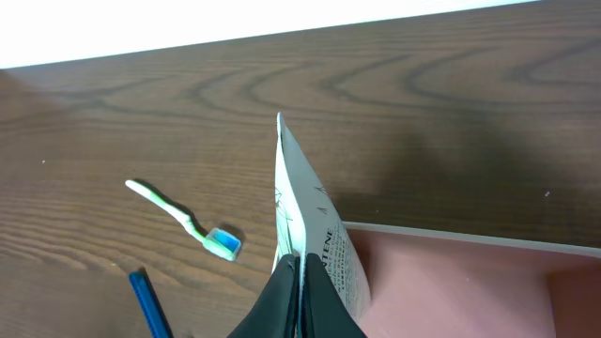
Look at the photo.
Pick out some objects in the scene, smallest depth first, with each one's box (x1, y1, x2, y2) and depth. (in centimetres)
- pink box: [346, 223, 601, 338]; 25.3 cm
- blue pen: [129, 269, 173, 338]; 29.6 cm
- green toothbrush: [125, 180, 241, 261]; 30.7 cm

